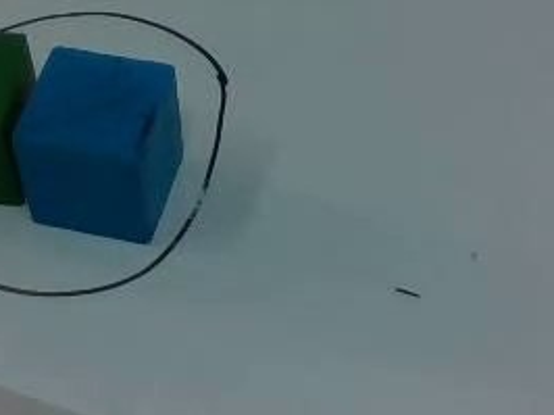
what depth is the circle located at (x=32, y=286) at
47.5 cm

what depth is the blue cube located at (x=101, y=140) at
45.1 cm

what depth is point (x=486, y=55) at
55.7 cm

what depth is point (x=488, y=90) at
54.3 cm

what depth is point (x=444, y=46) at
56.1 cm

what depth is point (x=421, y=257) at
48.5 cm

